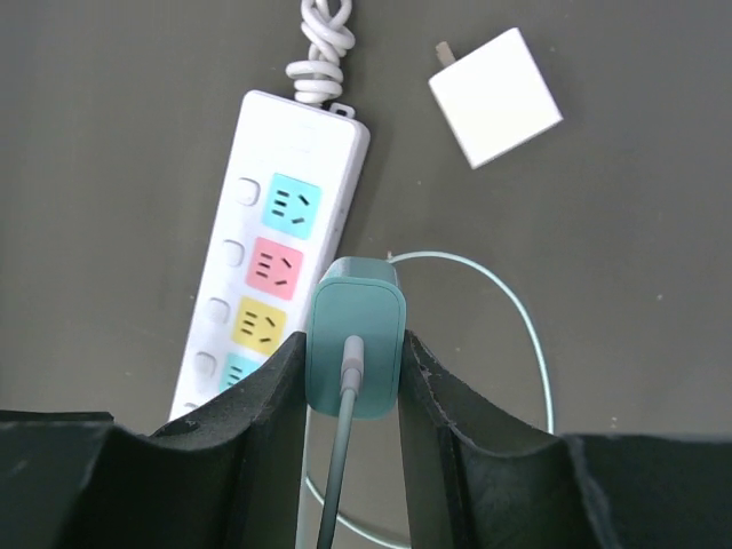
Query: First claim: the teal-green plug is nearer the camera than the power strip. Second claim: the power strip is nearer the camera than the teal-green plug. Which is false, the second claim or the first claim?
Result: the second claim
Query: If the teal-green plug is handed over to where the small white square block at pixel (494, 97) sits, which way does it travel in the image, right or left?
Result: right
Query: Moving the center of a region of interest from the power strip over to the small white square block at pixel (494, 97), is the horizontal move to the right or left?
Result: right
